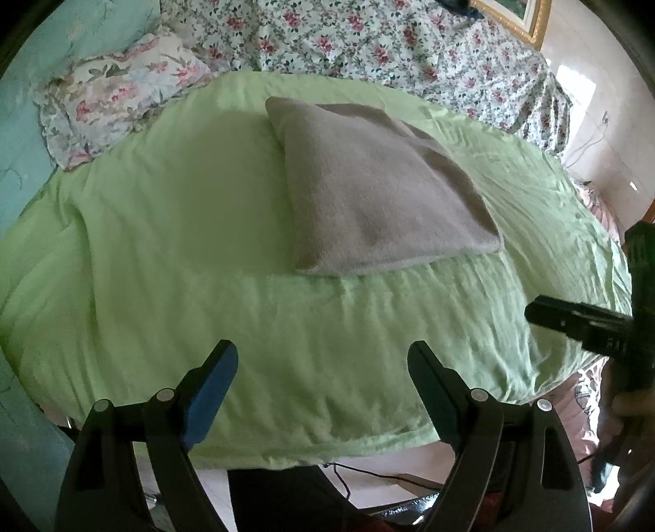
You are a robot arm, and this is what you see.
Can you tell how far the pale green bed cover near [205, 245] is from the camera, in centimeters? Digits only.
20.6

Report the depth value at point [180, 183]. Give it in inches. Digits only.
9.8

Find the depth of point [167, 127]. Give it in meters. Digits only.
0.322

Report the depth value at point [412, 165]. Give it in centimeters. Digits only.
24.3

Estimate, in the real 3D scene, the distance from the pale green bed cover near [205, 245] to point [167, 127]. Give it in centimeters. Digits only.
30.6

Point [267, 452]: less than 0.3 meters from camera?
Yes.

